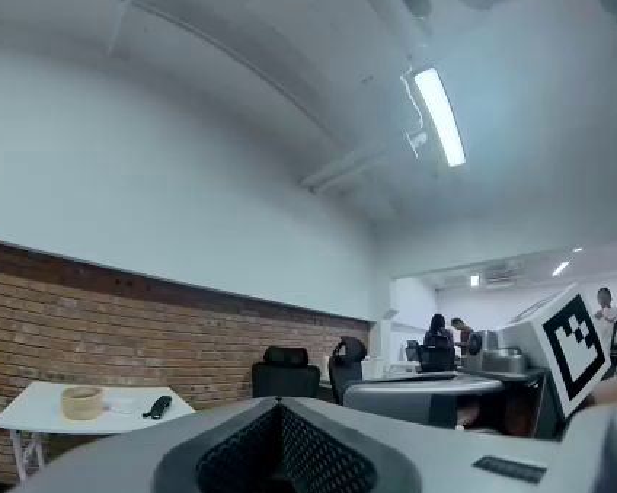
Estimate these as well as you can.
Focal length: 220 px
Q1. If I'm looking through this camera, how far away is pixel (290,355)?
[A] 1.54 meters
[B] 2.99 meters
A1. A

Q2. Next: pixel (131,175) or pixel (386,281), which is closer to the camera?
[A] pixel (131,175)
[B] pixel (386,281)
A2. A

Q3. Given pixel (448,233) and pixel (315,249), return the one farther from the camera.
[A] pixel (448,233)
[B] pixel (315,249)
A3. A

